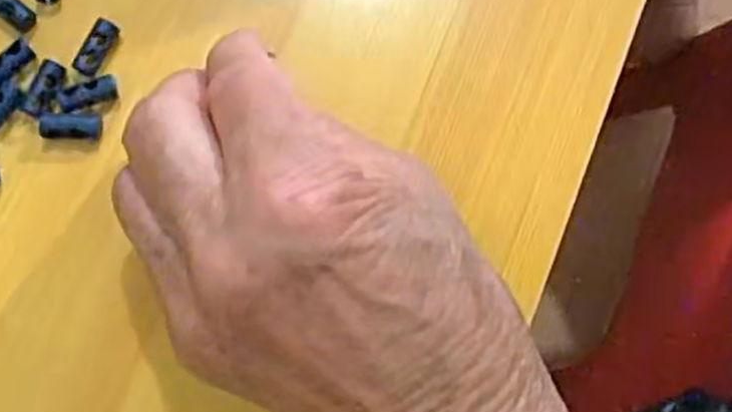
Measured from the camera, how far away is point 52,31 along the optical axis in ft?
0.80

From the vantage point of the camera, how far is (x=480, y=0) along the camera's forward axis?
26.3cm

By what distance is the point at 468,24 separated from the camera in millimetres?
263

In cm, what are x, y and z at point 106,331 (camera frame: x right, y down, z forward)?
(-7.6, 3.7, 22.9)

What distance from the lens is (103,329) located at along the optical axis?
9.01 inches

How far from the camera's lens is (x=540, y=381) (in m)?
0.20

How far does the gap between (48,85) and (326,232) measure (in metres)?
0.12

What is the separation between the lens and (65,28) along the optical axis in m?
0.24

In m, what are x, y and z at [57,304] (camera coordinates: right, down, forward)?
(-0.092, 0.029, 0.230)

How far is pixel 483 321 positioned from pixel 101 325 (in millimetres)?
112

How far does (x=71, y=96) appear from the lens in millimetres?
237

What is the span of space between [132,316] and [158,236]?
0.05 m

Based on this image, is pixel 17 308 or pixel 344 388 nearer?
pixel 344 388

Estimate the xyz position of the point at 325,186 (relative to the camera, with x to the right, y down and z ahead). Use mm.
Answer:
(-9, -4, 171)

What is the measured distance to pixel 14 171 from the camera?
0.778 feet

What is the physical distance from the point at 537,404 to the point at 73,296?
0.438 feet

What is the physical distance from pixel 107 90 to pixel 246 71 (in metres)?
0.07

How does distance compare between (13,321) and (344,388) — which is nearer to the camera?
(344,388)

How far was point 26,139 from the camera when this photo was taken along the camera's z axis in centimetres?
23.9
